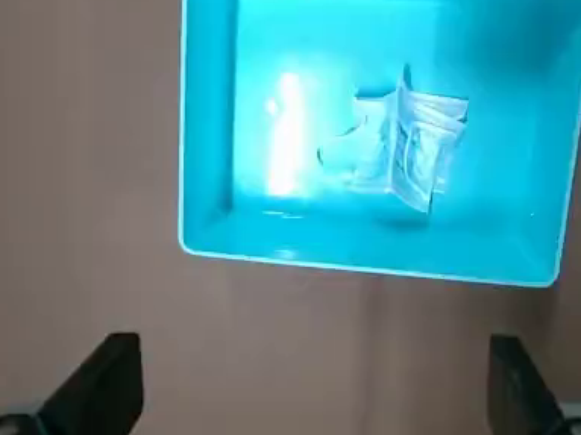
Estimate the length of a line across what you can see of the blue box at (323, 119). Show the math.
True size ≈ 32.7 cm
Edge pixels: (181, 108), (576, 139)
Size in the image = sqrt((576 - 181)^2 + (139 - 108)^2) = 396 px
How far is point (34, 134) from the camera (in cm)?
60.3
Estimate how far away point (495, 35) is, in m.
0.552
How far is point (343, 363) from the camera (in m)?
0.625
